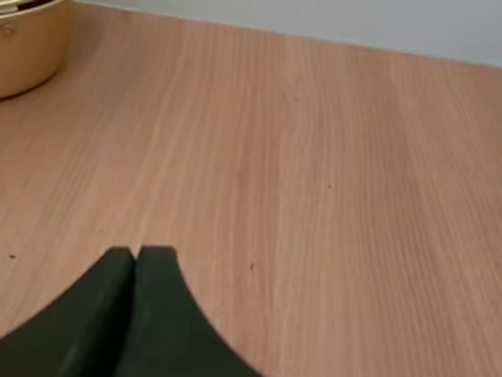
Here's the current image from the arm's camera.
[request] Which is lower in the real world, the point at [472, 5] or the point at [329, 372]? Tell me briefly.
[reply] It's the point at [329, 372].
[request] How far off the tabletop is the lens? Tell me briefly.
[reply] It's 22.1 cm up.
